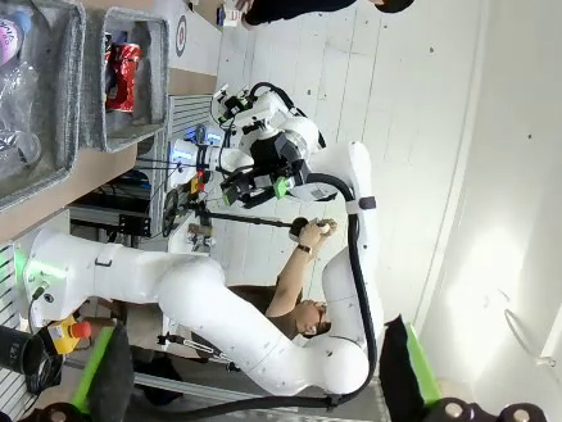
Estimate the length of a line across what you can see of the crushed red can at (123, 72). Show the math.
True span ~ 11.7 cm
Edge pixels: (120, 110), (127, 43)
Apparent span = sqrt((127 - 120)**2 + (110 - 43)**2) = 67 px
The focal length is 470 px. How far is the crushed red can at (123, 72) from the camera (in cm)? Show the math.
Distance = focal length * true span / apparent span = 470 * 11.7 / 67 = 82.1 cm
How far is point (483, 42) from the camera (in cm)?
319.2
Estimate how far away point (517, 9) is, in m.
2.68
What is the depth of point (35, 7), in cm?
47.7
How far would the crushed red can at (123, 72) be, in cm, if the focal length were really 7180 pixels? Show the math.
Distance = focal length * true span / apparent span = 7180 * 11.7 / 67 = 1253.8 cm
